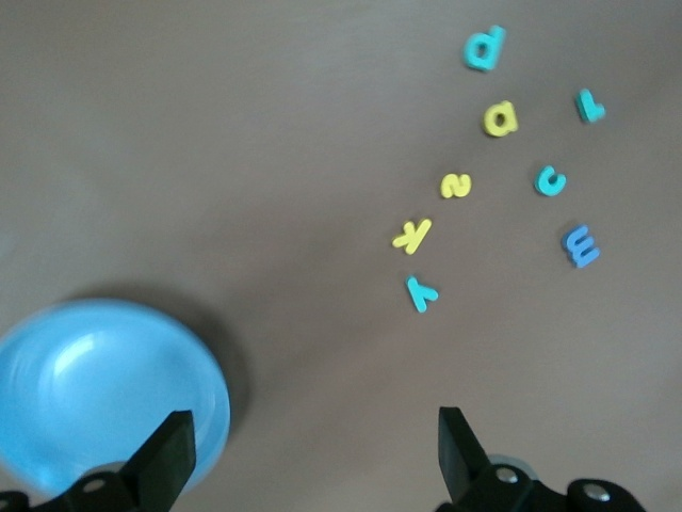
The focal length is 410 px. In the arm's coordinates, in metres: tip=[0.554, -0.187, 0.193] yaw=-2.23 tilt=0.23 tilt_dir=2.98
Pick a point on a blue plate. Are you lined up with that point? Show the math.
Blue plate: pixel (98, 370)
Spot straight below the gripper: (305, 264)
Gap right in the image ~ -0.185 m
Gap up in the image ~ -0.085 m
Image right, in the arm's axes = (cos(yaw), sin(yaw)) = (cos(-2.23), sin(-2.23)) = (-0.612, -0.790)
Image up, in the arm's axes = (-sin(yaw), cos(yaw)) = (0.790, -0.612)
Move = gap right * image right + gap up * image up = -0.185 * (-0.612, -0.790) + (-0.085) * (0.790, -0.612) = (0.046, 0.198) m
New position = tip + move = (0.554, -0.187) + (0.046, 0.198) = (0.600, 0.011) m
Distance to move = sqrt(0.046**2 + 0.198**2) = 0.203 m
Lined up (within 0.02 m)? 0.203 >= 0.02, so no
